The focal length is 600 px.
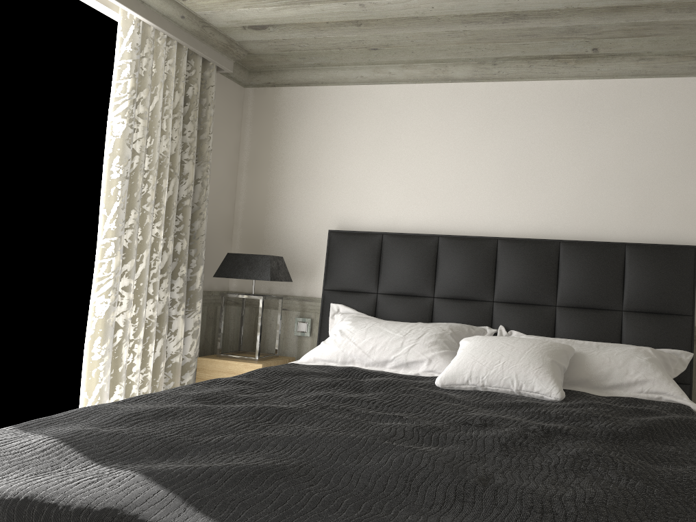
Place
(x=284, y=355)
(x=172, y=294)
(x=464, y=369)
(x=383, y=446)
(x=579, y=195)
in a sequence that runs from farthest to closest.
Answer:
1. (x=284, y=355)
2. (x=172, y=294)
3. (x=579, y=195)
4. (x=464, y=369)
5. (x=383, y=446)

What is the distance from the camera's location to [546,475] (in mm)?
1597

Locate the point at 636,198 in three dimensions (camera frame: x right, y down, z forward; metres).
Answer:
(1.81, -0.40, 3.55)

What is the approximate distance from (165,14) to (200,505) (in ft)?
9.89

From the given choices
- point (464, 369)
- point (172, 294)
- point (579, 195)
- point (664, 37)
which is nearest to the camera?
point (464, 369)

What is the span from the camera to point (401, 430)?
2013 mm

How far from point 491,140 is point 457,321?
124 cm

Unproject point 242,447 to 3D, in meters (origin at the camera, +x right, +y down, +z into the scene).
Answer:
(-0.30, 0.55, 1.82)

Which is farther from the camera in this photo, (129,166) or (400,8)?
(129,166)

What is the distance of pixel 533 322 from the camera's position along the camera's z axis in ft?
11.9

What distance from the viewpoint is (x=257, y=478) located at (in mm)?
1512

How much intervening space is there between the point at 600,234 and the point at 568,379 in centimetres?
112

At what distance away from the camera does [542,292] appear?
3.62 metres

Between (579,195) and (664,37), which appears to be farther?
(579,195)

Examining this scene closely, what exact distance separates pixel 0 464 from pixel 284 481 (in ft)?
2.32

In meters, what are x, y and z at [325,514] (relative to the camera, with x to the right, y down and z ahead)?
(-0.05, 0.55, 1.33)

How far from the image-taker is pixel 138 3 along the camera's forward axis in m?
3.42

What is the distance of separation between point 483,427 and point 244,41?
3.02m

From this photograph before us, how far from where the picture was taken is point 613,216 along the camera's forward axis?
142 inches

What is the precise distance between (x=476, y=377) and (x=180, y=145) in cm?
233

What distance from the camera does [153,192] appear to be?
3.71 m

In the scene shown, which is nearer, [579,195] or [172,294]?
[579,195]

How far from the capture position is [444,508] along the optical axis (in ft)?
4.56
